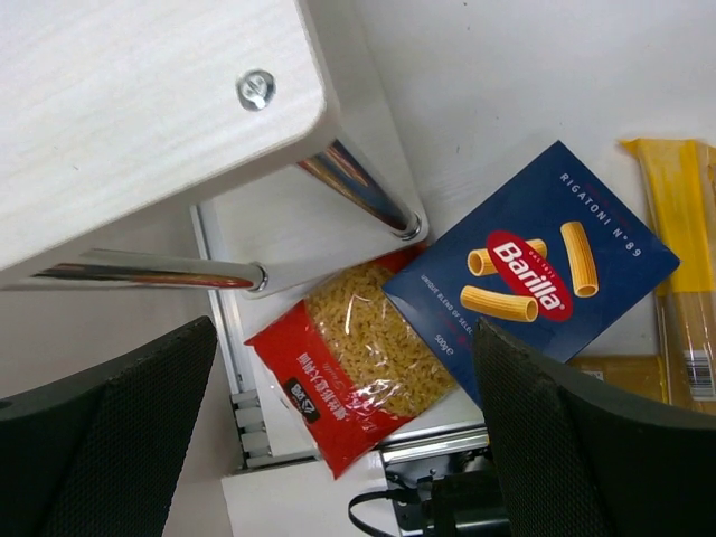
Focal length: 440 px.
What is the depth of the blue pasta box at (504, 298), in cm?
35.2
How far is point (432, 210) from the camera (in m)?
0.458
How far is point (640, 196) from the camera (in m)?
0.408
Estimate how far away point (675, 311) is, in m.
0.355
